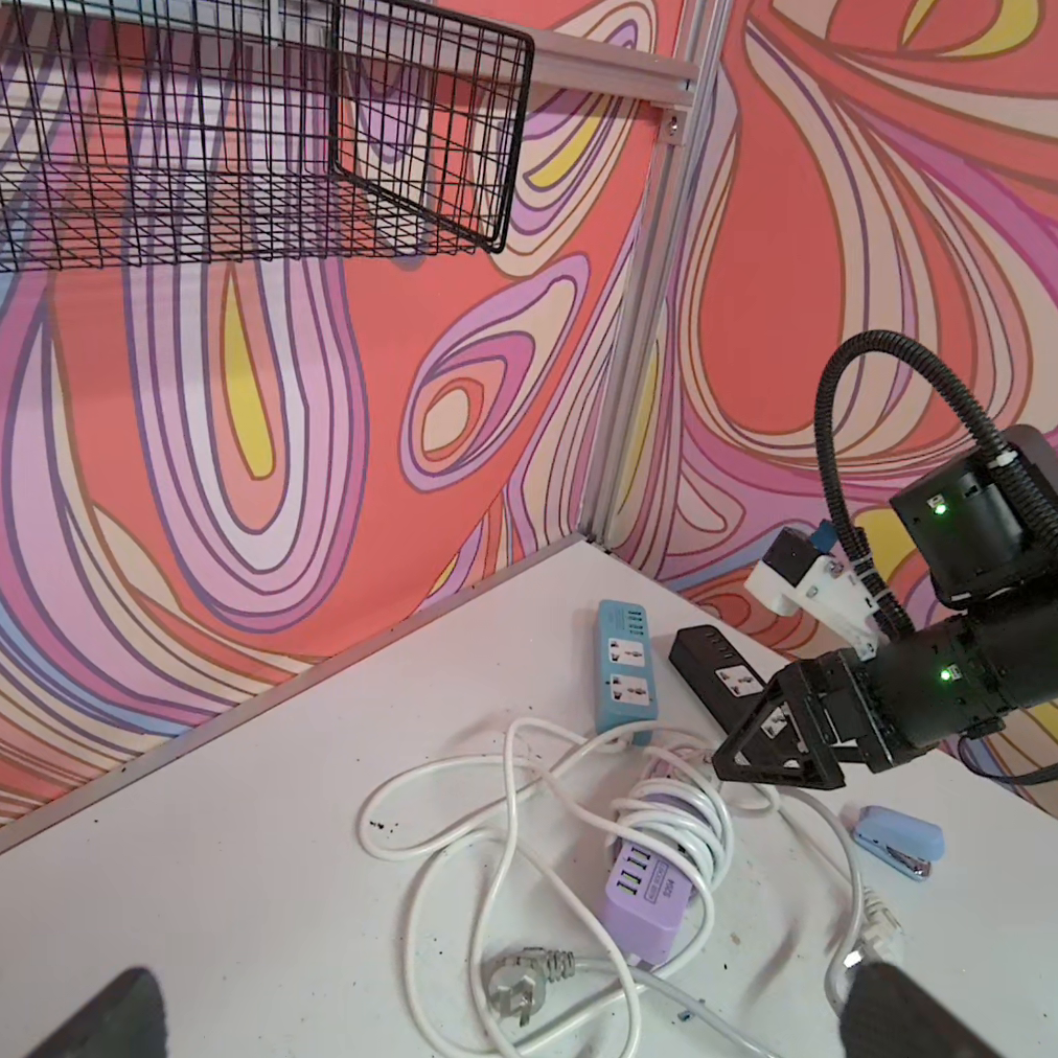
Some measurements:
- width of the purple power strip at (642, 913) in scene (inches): 1.9
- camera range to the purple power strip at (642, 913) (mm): 427
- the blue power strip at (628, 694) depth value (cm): 63.6
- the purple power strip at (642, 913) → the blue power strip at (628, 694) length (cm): 23.4
